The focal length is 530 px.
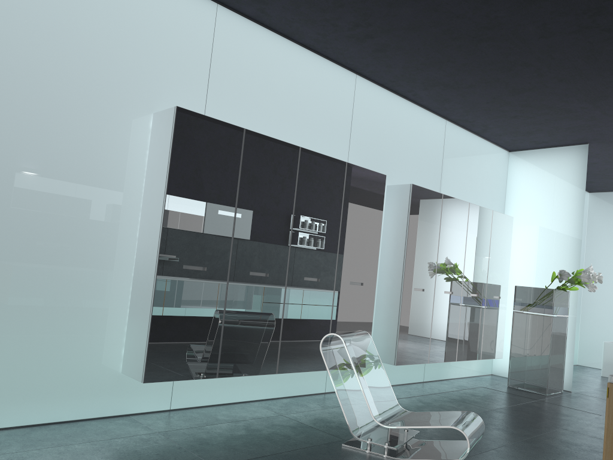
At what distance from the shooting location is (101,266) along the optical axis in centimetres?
429

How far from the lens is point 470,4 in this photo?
15.0ft

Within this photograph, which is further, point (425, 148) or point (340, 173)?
point (425, 148)

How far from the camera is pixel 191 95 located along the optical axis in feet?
15.8

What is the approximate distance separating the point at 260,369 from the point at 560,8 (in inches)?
162

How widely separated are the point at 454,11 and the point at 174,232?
123 inches

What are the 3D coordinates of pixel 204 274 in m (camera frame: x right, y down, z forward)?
(-0.86, 0.27, 4.49)

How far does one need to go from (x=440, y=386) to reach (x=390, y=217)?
8.19 feet

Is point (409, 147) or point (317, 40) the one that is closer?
point (317, 40)

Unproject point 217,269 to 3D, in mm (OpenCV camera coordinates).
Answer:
(-772, 238, 4577)

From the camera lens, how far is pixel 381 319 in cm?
660

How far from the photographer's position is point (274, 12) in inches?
200

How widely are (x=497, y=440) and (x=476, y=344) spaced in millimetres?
2896

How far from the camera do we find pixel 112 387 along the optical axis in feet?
14.3

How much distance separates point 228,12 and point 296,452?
3974 millimetres

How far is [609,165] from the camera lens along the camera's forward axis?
366 inches

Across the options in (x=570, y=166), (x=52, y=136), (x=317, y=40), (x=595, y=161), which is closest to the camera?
(x=52, y=136)

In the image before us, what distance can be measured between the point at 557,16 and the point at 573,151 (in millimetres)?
4217

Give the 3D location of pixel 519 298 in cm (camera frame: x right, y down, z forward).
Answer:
(314, 84, 784)

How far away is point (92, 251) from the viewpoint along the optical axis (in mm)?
4234

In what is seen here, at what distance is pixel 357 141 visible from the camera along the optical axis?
6.39 metres

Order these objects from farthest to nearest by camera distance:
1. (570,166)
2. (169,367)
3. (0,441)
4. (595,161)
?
(595,161) > (570,166) > (169,367) > (0,441)

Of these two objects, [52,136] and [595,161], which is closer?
[52,136]
